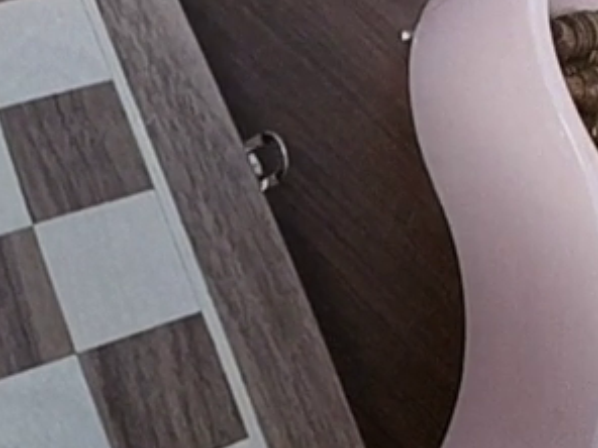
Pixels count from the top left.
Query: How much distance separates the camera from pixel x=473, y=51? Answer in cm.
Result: around 20.5 centimeters
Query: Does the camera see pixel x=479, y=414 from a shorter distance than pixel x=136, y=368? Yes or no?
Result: no
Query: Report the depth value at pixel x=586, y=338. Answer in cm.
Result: around 16.6 centimeters
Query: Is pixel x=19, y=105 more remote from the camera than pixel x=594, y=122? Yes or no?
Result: no
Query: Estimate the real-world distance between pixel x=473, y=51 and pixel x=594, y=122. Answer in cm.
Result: around 6.3 centimeters
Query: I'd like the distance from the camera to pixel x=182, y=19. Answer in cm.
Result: around 17.6 centimeters
